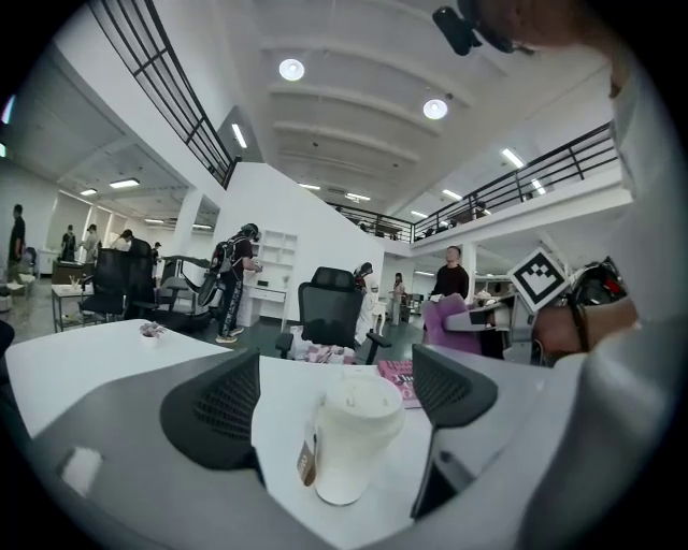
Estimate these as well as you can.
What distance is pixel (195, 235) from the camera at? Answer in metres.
around 4.46 metres
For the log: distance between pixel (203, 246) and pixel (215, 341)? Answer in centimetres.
around 442 centimetres
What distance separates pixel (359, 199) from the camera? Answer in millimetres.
around 8121 millimetres
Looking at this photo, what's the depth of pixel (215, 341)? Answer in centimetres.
around 177 centimetres
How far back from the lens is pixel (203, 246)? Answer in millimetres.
around 4522 millimetres
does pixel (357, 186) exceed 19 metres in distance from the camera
no
